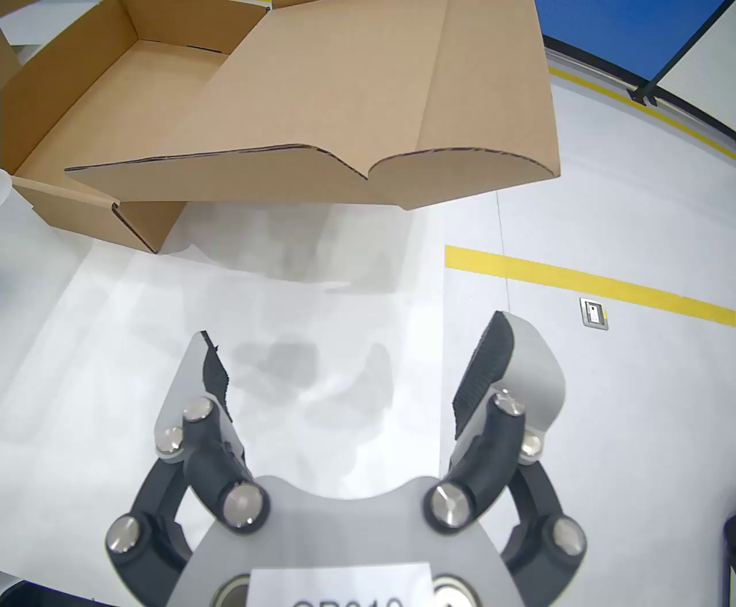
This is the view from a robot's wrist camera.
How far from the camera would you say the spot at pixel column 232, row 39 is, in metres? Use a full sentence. From where the picture was taken, the spot at pixel column 232, row 39 is about 0.343 m away.
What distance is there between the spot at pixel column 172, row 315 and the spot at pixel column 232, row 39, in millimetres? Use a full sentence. The Euclidean distance from the spot at pixel column 172, row 315 to the spot at pixel column 232, row 39 measures 377 mm.
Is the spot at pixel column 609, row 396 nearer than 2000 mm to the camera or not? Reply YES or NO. YES
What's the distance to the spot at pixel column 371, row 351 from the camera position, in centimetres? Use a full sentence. The distance from the camera to the spot at pixel column 371, row 351 is 24.5 cm.
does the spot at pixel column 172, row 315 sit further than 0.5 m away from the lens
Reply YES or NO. NO
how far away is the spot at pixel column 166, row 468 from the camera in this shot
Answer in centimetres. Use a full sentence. The camera sees the spot at pixel column 166, row 468 at a depth of 7.7 cm.
